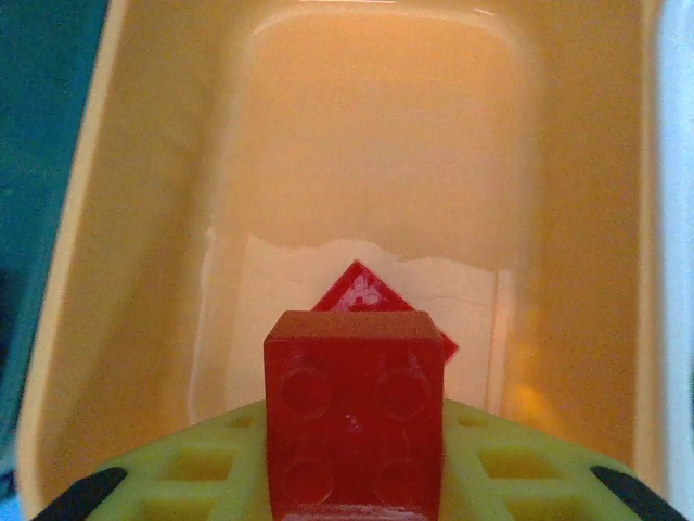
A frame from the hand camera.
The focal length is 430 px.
1. If I drew a straight line from point (458, 457) to the red brick at (356, 418), how long would it be?
1.7 centimeters
2. How much more remote from the camera is point (180, 112) than point (344, 381)?
9.3 centimeters
3. What's the distance to point (478, 284) from the camera position?
17.2 centimeters
4. What's the camera depth reading for the red brick at (356, 418)?
7.0 centimeters
5. Estimate how far from the lens point (458, 457) is.
6.5 centimeters
6. What's the range from the camera to point (573, 369)?
13.4 centimeters
7. Pick the nearer of point (317, 418) and point (397, 264).
point (317, 418)
